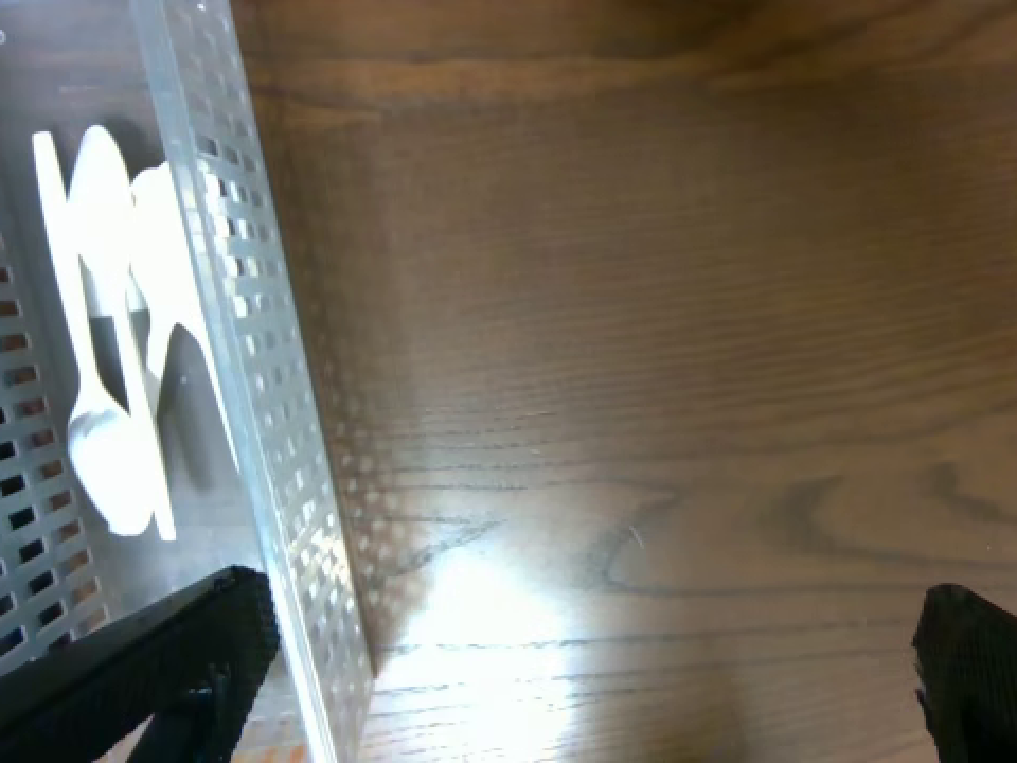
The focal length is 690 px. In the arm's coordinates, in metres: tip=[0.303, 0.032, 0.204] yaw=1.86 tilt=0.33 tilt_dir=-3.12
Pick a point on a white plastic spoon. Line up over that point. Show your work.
White plastic spoon: at (102, 437)
Spot straight below the gripper: (548, 402)
Error right in the image ≈ -0.185 m
Error up in the image ≈ -0.012 m
Image right, in the arm's axes = (cos(yaw), sin(yaw)) = (cos(1.86), sin(1.86)) = (-0.285, 0.958)
Image up, in the arm's axes = (-sin(yaw), cos(yaw)) = (-0.958, -0.285)
Move = error right × image right + error up × image up = -0.185 × (-0.285, 0.958) + (-0.012) × (-0.958, -0.285) = (0.064, -0.174) m
Goal = tip + move = (0.303, 0.032) + (0.064, -0.174) = (0.367, -0.142) m
Distance to move = √(0.064² + (-0.174)²) = 0.185 m
Lined up before moving (within 0.02 m)? 0.185 ≥ 0.02, so no
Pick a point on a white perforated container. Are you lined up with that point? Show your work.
White perforated container: at (37, 64)
Spot straight below the gripper: (548, 402)
Error right in the image ≈ -0.203 m
Error up in the image ≈ 0.138 m
Image right, in the arm's axes = (cos(yaw), sin(yaw)) = (cos(1.86), sin(1.86)) = (-0.285, 0.958)
Image up, in the arm's axes = (-sin(yaw), cos(yaw)) = (-0.958, -0.285)
Move = error right × image right + error up × image up = -0.203 × (-0.285, 0.958) + 0.138 × (-0.958, -0.285) = (-0.074, -0.234) m
Goal = tip + move = (0.303, 0.032) + (-0.074, -0.234) = (0.229, -0.202) m
Distance to move = √((-0.074)² + (-0.234)²) = 0.245 m
Lined up (within 0.02 m)? 0.245 ≥ 0.02, so no
